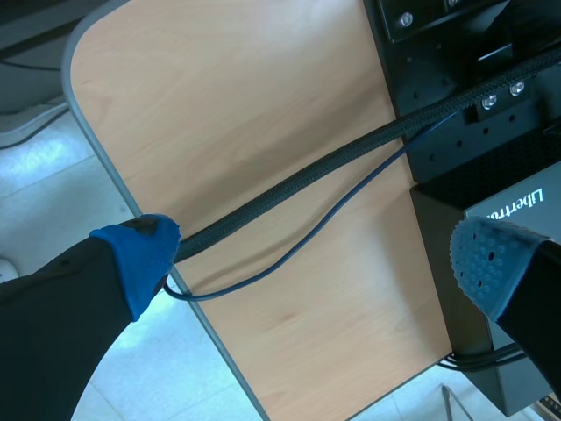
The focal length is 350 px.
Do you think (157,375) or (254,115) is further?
(157,375)

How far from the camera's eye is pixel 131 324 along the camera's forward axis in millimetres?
1082

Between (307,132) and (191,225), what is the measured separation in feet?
0.418

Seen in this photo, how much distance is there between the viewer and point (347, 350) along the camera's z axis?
0.375 metres

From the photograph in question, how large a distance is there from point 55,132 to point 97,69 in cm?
80.5

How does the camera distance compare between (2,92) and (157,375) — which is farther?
(157,375)

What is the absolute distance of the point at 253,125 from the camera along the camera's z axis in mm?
285

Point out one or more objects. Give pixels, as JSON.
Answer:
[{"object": "braided cable", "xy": [298, 189]}]

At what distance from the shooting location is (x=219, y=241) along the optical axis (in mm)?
284

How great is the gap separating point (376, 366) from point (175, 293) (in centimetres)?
23.9

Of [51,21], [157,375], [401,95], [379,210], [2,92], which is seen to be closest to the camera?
[401,95]

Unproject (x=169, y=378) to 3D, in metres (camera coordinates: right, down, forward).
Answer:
(-0.390, 0.552, 1.172)

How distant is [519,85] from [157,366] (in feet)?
4.004

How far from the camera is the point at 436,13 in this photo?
0.271 m

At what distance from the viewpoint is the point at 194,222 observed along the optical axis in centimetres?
29.6

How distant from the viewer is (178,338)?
3.715 ft

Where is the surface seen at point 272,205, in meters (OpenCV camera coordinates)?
(-0.009, -0.009, 0.280)

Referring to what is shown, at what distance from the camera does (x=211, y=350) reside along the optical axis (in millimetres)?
1176
